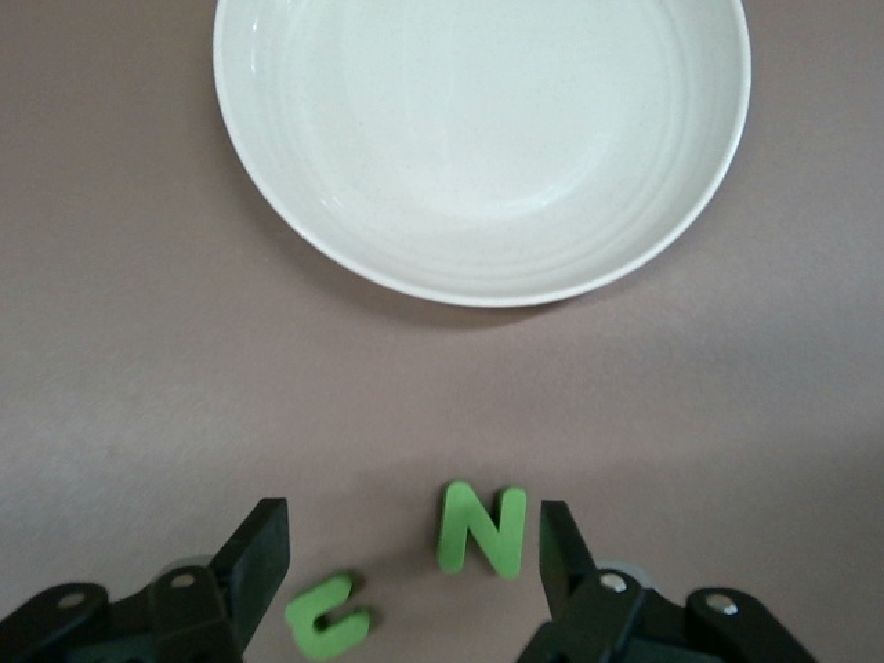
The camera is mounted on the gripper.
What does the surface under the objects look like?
A plain, smooth greyish-brown surface
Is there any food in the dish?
No, the visible part of the dish is empty.
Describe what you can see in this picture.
A round white dish is partly in view at the top, resting on a plain greyish-brown surface. Near the bottom are two green letter shapes, one of them an N. The black jaws of a gripper reach in from the lower left and lower right.
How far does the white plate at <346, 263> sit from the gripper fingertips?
roughly 92 mm
